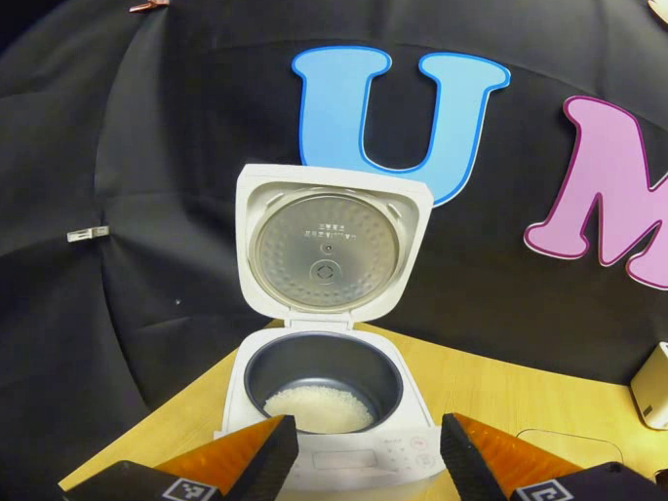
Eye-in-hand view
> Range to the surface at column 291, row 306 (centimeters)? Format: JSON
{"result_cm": 44.7}
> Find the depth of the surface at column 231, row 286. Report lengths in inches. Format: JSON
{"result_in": 30.2}
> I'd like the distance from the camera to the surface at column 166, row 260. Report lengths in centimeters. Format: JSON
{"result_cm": 69.0}
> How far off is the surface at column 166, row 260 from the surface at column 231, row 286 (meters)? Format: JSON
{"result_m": 0.186}
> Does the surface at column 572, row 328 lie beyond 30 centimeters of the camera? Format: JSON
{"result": true}
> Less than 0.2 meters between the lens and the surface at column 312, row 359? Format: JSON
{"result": false}
